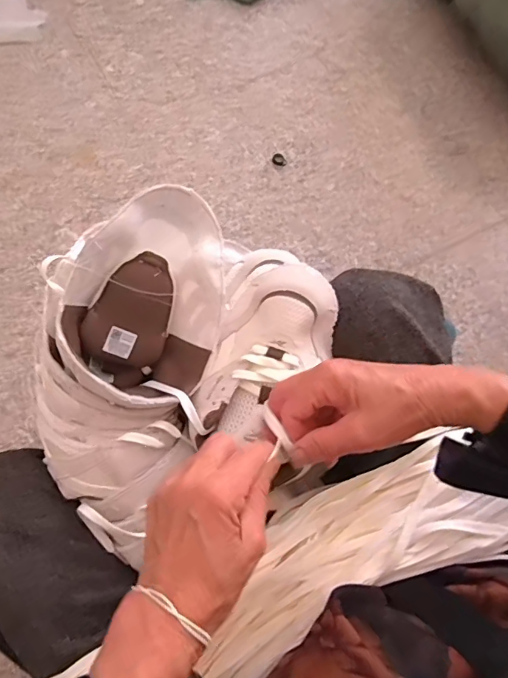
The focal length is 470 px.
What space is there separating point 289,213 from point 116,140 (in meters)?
0.427

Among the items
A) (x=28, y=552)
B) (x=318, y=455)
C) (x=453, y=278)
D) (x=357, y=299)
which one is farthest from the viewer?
(x=453, y=278)

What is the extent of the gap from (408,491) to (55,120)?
3.444 ft

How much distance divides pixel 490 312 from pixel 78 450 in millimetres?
833

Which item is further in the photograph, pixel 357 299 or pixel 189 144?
pixel 189 144

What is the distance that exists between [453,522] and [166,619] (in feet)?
0.779

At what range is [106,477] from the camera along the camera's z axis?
399 mm

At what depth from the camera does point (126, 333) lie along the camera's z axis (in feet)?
1.437

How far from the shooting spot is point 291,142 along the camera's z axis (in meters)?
1.052

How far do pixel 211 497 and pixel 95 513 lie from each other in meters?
0.170

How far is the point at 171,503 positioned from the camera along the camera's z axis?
0.296 metres

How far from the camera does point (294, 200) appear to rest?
3.298 feet

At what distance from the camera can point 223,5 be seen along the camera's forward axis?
117.1cm

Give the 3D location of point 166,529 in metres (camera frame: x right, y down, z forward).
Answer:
(-0.055, 0.118, 0.288)

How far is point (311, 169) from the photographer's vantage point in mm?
1034

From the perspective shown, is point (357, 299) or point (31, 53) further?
point (31, 53)

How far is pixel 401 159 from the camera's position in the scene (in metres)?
1.056

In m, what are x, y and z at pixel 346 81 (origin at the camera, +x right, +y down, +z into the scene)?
(0.215, -0.609, 1.110)

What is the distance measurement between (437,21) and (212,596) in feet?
4.585

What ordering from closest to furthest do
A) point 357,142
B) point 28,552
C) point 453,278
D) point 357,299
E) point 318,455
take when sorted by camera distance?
1. point 318,455
2. point 28,552
3. point 357,299
4. point 453,278
5. point 357,142

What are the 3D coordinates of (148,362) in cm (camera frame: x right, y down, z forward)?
(-10.6, 2.4, 45.7)

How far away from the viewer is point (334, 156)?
1.055 metres

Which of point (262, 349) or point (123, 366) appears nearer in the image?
point (262, 349)
